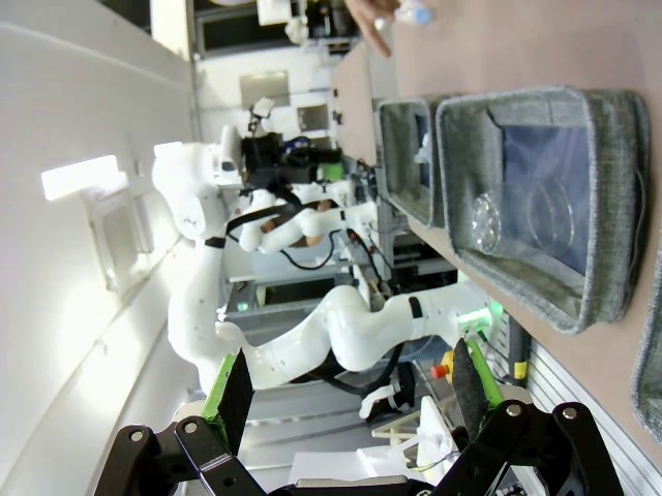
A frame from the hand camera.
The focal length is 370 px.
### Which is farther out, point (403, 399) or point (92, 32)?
It would be point (403, 399).

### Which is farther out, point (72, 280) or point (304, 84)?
It would be point (304, 84).

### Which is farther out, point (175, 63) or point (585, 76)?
It would be point (175, 63).

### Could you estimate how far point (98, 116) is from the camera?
I'd estimate 2.46 metres.

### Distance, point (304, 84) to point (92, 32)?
That's roughly 3.80 metres.

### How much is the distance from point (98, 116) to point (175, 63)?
2.45 metres

